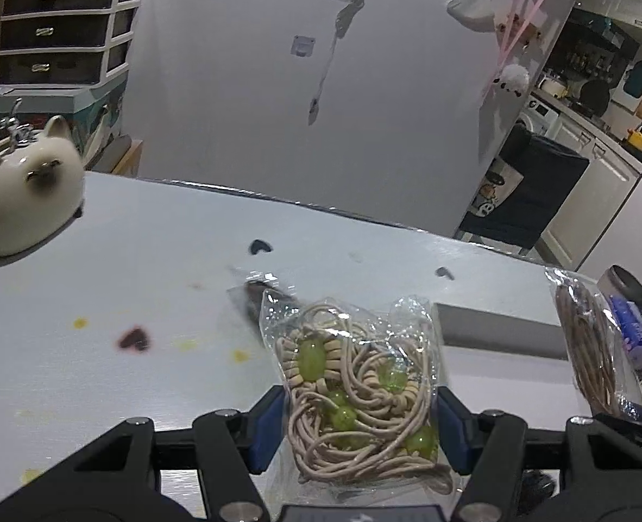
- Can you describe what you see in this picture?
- My black gripper is around a clear plastic bag of beige cord with green beads on a white table, with an animal-shaped ornament to the left and a kitchen area visible in the background.
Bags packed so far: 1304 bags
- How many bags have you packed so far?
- I have packed 1304 bags so far.
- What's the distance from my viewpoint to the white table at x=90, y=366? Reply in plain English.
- The camera depth at the white table at x=90, y=366 is 31.2 centimetres.
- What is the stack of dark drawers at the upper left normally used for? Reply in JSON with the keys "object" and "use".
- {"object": "stack of drawers", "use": "storing and organising small items"}
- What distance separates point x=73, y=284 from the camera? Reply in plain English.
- Point x=73, y=284 appears at a camera distance of 37.6 centimetres.
